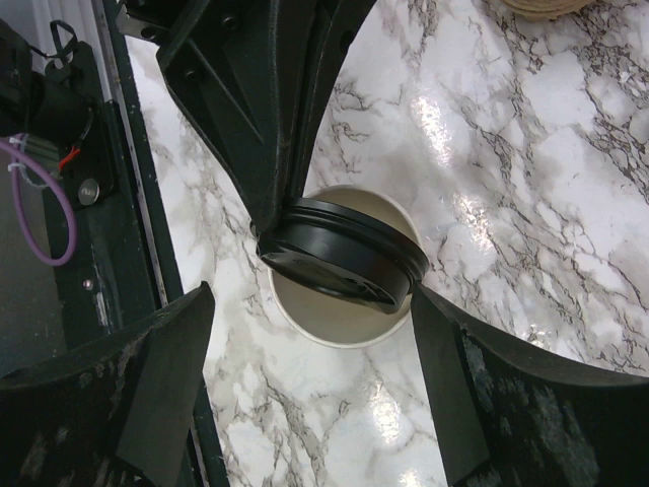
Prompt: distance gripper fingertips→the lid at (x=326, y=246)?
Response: Close to 0.023 m.

